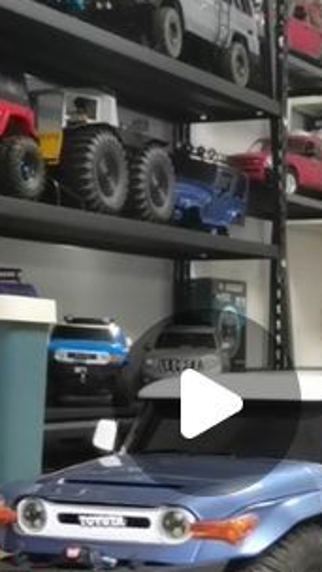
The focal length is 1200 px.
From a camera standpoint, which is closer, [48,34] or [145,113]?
[48,34]

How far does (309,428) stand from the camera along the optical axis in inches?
58.5

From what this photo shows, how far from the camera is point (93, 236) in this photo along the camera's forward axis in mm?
3995

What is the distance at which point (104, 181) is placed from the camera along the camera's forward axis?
143 inches

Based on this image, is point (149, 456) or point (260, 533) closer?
point (260, 533)

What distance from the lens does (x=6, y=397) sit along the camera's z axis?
277 centimetres

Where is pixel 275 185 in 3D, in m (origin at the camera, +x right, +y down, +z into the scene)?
(0.45, -0.39, 4.71)

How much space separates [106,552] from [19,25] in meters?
2.39

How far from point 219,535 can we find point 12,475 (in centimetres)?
164

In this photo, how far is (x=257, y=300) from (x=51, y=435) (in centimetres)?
223

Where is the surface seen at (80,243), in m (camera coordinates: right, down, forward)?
(-0.28, -0.14, 4.20)

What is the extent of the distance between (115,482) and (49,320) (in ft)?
5.14

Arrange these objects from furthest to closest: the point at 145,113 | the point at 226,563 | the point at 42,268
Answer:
the point at 145,113
the point at 42,268
the point at 226,563

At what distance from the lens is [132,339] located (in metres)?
4.35

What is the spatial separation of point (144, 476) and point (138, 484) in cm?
3

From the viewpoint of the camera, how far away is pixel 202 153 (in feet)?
14.5

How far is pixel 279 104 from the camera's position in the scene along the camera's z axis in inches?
182

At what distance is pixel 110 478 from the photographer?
136 cm

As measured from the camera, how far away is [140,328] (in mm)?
4637

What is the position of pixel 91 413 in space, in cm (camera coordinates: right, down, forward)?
(-20, 37, 349)

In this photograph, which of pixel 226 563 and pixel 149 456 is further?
pixel 149 456

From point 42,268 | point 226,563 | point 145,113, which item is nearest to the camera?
point 226,563

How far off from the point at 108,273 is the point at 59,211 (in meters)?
1.08
